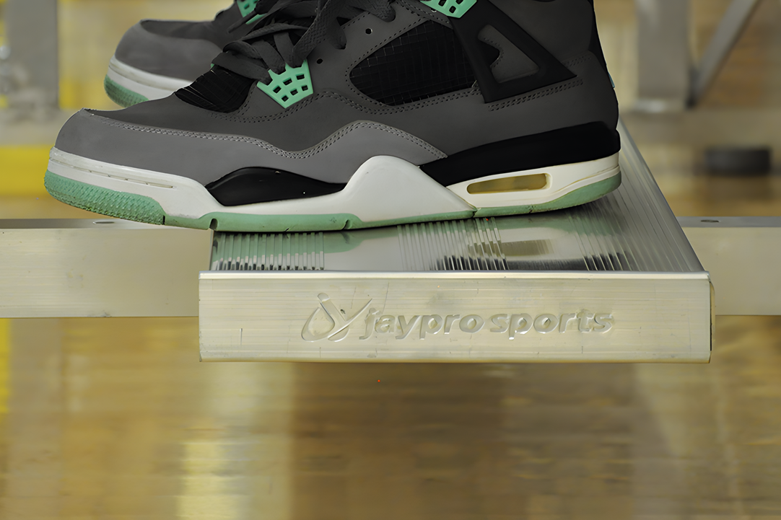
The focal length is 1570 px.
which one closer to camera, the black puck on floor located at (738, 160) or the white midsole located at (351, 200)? the white midsole
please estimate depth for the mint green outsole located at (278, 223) 82.3 centimetres
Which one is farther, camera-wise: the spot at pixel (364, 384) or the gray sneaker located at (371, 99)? the spot at pixel (364, 384)
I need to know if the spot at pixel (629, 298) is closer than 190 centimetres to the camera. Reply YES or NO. YES
